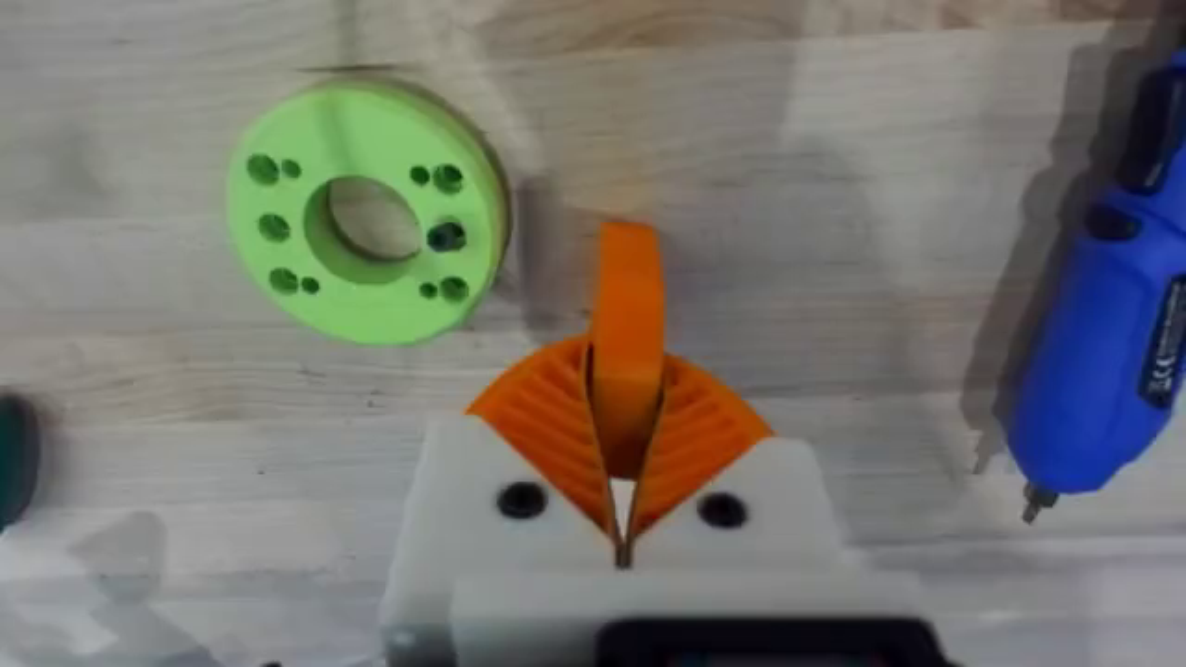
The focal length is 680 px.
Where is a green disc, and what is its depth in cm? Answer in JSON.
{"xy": [367, 130], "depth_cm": 20.5}
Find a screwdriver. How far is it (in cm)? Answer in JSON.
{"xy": [1101, 377], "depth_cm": 22.4}
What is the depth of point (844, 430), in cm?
28.6
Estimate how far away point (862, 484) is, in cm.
30.1
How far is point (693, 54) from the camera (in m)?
0.21
